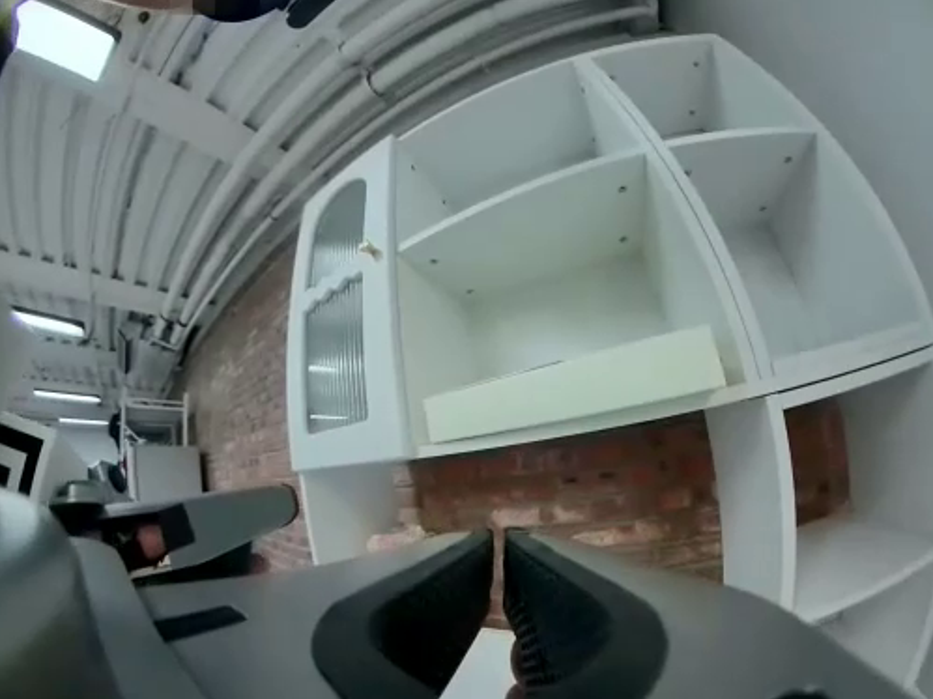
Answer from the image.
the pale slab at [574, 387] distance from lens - 27.2 cm
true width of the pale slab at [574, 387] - 5.7 cm
